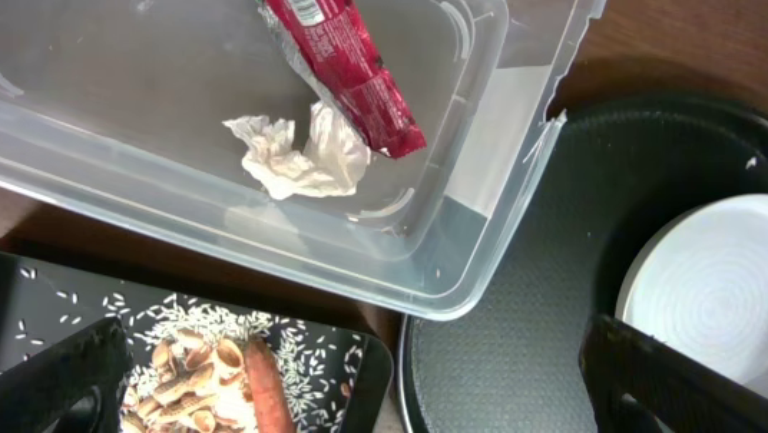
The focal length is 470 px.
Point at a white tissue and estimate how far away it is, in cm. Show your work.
Position in the image: (318, 174)
Edge pixels: (242, 166), (363, 142)
Size in pixels = √((363 - 242)² + (166 - 142)²) = 123 px
Actual size ≈ 7.4 cm
Depth = focal length × actual size / size in pixels = 470 × 7.4 / 123 = 28.3 cm
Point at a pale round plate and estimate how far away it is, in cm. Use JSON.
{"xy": [720, 287], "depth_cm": 35.4}
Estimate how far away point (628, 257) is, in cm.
34.5
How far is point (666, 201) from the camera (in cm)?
34.2
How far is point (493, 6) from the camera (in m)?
0.298
